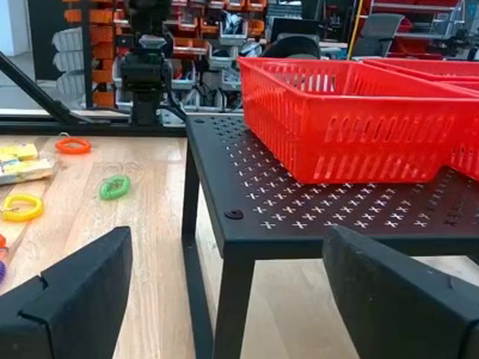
How far is the red basket @ [356, 124] displaced sideways from the gripper fingers? I need it in cm. Answer in JSON. Count right as positive. -> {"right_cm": 8.0}
What's the distance from my viewpoint to the red basket @ [356, 124]? I need it in cm. Answer in JSON. -> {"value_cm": 20.8}
